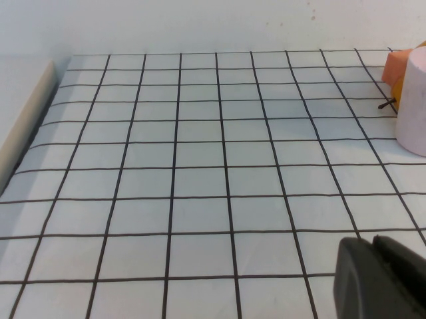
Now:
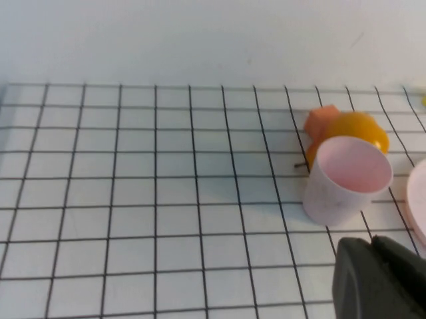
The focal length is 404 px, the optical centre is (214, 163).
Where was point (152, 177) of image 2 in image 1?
[218, 120]
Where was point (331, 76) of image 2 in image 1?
[405, 34]
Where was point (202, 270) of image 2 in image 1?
[282, 195]
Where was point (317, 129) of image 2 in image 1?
[400, 72]
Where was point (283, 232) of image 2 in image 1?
[377, 164]
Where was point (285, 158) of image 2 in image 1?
[365, 102]
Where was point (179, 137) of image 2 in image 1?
[244, 90]
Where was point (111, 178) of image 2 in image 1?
[175, 121]
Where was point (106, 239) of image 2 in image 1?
[172, 168]
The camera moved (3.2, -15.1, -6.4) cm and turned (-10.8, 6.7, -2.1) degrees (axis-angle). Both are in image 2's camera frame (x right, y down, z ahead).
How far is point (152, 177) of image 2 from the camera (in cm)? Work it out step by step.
Same point in image 1: (218, 120)
Lens distortion: small
Corrected for the turn = (218, 120) rotated by (10.8, -6.7, 2.1) degrees = (173, 39)
Shift in y = 39 − 177 = -138 px
Pixels from centre = 39 − 163 = -124 px
Depth = (focal length × move down − pixels from centre × move ahead) ÷ shift = (404 × (-15.1) − (-124) × (-6.4)) ÷ (-138) = (-6100.4 − 793.6) ÷ (-138) = -6894 ÷ (-138) = 50.0 cm
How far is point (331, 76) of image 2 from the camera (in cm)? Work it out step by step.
Same point in image 1: (405, 34)
Lens distortion: small
Corrected for the turn = (405, 34) rotated by (10.8, -6.7, 2.1) degrees = (368, -41)
Shift in y = -41 − 76 = -117 px
Pixels from centre = -41 − 163 = -204 px
Depth = (focal length × move down − pixels from centre × move ahead) ÷ shift = (404 × (-15.1) − (-204) × (-6.4)) ÷ (-117) = (-6100.4 − 1305.6) ÷ (-117) = -7406 ÷ (-117) = 63.3 cm
